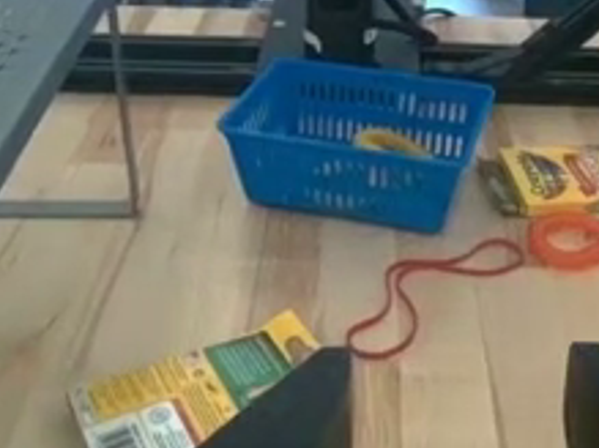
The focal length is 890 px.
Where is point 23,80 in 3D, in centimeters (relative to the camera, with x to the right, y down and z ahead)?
(-10.7, -5.6, 36.1)

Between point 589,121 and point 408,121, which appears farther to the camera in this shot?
point 589,121

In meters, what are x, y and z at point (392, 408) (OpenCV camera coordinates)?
(0.045, 0.087, 0.416)

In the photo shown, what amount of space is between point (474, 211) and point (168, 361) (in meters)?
0.23

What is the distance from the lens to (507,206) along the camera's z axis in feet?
1.83

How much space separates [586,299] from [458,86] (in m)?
0.18

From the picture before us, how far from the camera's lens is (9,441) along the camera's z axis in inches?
16.08

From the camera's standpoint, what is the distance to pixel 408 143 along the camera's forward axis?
23.80 inches

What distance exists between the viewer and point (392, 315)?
1.557 ft

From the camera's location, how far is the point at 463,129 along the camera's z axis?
59.3cm

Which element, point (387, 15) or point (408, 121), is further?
point (387, 15)

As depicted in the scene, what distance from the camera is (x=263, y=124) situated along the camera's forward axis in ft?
1.95

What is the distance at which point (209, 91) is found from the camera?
70.4cm

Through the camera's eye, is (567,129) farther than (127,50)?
No

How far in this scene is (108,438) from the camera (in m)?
0.39

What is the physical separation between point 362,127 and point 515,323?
0.689ft

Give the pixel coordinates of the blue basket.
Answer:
(359,140)

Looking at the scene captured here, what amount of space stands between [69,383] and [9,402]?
28 millimetres
